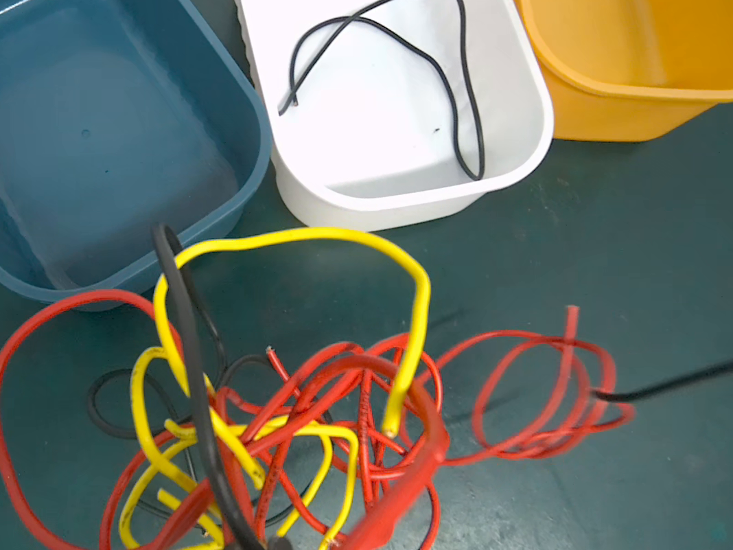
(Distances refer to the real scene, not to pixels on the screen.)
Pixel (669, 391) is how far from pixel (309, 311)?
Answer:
23.6 centimeters
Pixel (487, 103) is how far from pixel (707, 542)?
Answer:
28.3 centimeters
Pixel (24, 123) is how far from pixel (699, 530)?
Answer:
48.6 centimeters
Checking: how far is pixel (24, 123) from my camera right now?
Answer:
26.9 centimeters
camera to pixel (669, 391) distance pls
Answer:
35.2 centimeters
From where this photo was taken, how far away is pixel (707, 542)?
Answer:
32.7 centimeters
